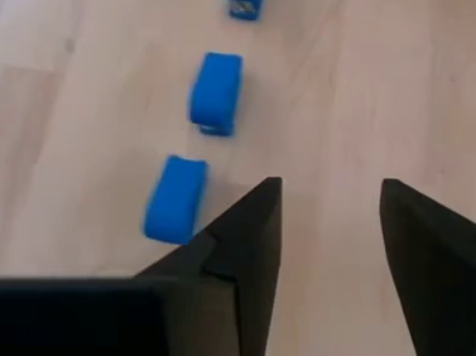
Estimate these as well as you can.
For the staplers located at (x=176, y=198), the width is 2 cm.
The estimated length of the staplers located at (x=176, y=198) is 4 cm.
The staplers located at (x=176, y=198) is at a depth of 18 cm.
